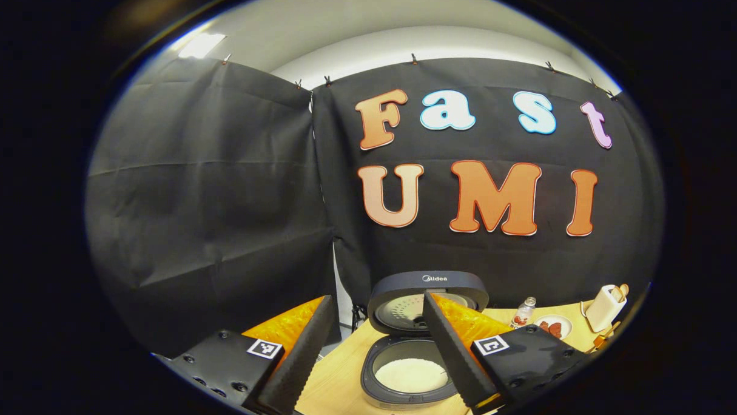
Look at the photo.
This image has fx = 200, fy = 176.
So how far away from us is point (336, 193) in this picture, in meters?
1.050 meters from the camera.
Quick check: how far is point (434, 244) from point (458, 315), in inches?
About 28.1 inches apart.
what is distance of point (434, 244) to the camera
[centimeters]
Estimated at 77.1 centimeters.
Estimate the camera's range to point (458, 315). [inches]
Its depth is about 3.9 inches.
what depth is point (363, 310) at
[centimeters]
The camera is 111.7 centimeters from point (363, 310).
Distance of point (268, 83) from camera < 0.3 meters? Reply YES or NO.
NO.
